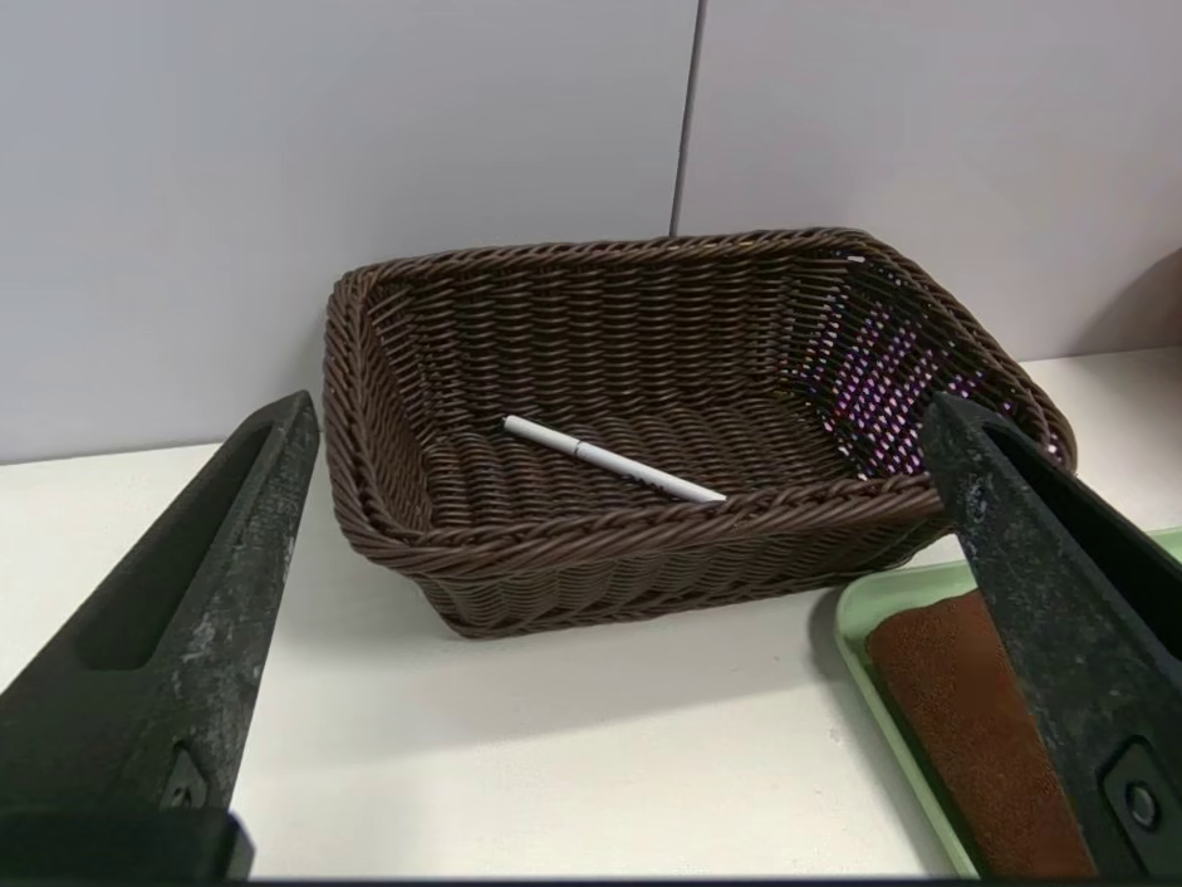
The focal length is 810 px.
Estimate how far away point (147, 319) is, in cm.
41.2
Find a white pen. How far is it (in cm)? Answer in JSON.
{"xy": [609, 460], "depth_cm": 42.9}
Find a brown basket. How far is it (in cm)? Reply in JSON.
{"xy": [678, 544], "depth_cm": 29.0}
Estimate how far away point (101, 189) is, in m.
0.37
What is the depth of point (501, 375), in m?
0.45
